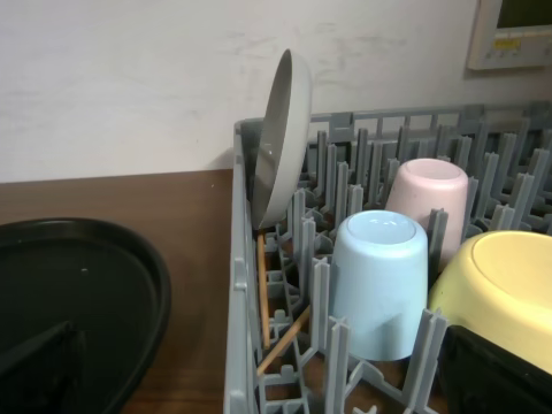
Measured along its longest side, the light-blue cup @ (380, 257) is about 10.1 centimeters.
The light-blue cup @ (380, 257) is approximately 6.1 centimeters in width.
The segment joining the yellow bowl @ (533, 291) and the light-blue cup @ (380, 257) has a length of 8.4 centimeters.
